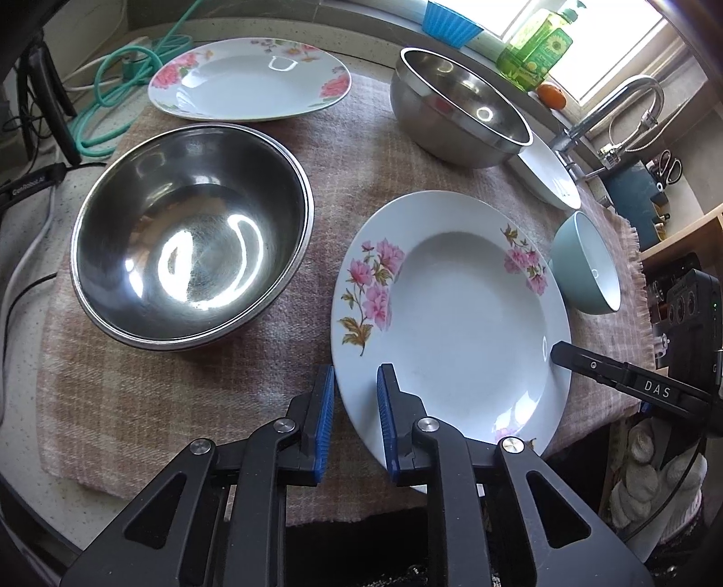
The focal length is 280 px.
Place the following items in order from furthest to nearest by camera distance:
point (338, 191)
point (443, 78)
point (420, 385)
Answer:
point (443, 78) > point (338, 191) > point (420, 385)

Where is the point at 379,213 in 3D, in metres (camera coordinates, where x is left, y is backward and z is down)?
(-0.013, -0.152, -0.049)

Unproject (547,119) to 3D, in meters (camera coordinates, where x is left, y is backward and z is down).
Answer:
(-0.418, -0.402, -0.395)

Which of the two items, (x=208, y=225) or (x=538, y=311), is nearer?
(x=208, y=225)

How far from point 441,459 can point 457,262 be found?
0.479 feet

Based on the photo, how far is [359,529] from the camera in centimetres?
12.1

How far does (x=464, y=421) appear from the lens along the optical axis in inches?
5.96

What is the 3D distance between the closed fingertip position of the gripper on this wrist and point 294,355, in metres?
0.035

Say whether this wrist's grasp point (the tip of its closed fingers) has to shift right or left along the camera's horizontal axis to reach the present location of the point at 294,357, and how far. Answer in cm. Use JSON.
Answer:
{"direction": "left", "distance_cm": 3.2}

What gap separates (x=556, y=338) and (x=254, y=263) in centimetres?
22.3

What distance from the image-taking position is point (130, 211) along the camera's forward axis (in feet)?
0.328

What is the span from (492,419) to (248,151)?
0.696ft

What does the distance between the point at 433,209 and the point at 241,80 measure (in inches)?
9.09

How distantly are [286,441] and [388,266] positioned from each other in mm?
105

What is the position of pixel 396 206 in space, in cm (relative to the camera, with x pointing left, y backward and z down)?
(-2.4, -15.9, -5.6)

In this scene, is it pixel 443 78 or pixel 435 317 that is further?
pixel 443 78

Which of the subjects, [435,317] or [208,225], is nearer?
[208,225]

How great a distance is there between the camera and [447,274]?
17.7cm

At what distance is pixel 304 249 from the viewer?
101mm

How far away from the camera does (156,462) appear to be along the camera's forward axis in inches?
3.91

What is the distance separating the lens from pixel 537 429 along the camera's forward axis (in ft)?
0.494

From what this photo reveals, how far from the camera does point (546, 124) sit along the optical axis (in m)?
0.413

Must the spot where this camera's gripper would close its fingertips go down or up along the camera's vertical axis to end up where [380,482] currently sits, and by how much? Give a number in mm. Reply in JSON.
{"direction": "down", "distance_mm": 69}

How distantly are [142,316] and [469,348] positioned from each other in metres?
0.185

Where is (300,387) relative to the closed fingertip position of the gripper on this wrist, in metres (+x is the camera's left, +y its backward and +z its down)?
(0.029, -0.008, 0.011)

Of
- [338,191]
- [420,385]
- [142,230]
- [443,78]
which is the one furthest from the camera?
[443,78]

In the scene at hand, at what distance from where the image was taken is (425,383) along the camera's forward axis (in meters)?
0.151
